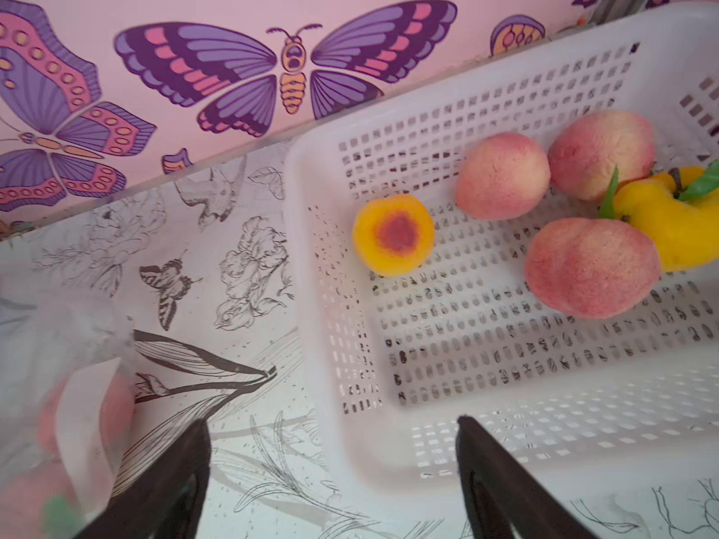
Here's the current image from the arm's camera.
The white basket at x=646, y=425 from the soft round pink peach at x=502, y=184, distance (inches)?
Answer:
Approximately 6.6 in
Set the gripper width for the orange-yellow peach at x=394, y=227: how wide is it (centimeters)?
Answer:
Approximately 6.9 cm
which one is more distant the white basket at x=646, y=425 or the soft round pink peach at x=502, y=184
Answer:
The soft round pink peach
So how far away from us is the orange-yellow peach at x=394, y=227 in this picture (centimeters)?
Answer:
Approximately 25.4 cm
